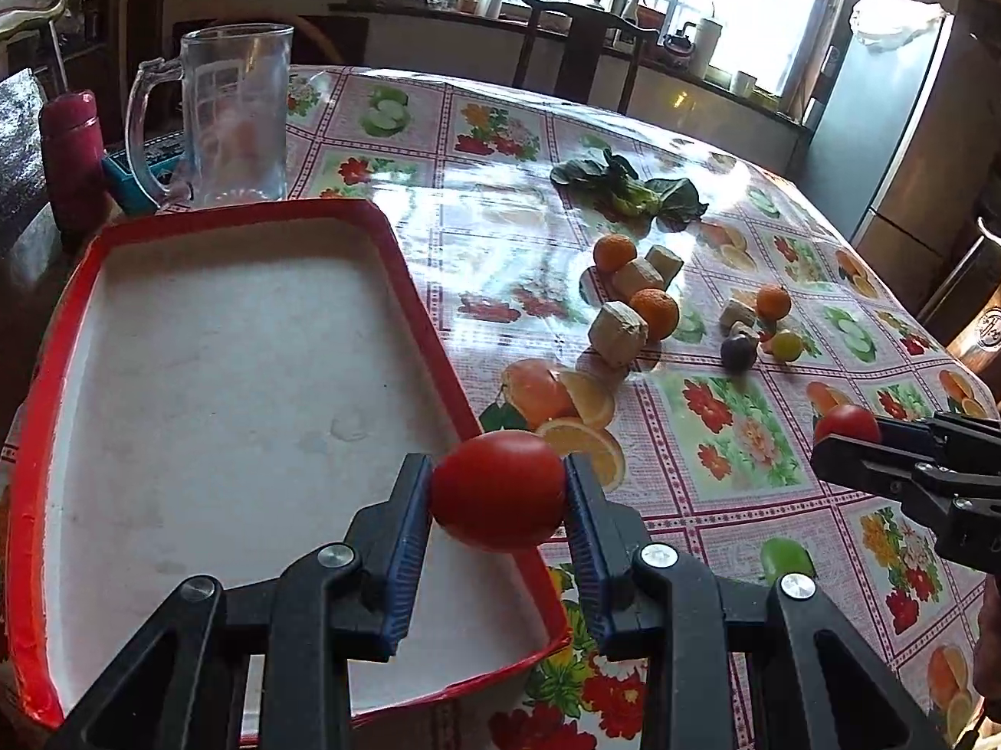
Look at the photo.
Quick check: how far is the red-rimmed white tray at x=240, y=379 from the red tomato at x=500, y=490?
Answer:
Roughly 17.5 centimetres in a straight line.
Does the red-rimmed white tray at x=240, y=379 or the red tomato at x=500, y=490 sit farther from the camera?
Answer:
The red-rimmed white tray is further away.
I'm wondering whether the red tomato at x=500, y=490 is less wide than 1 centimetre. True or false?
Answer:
false
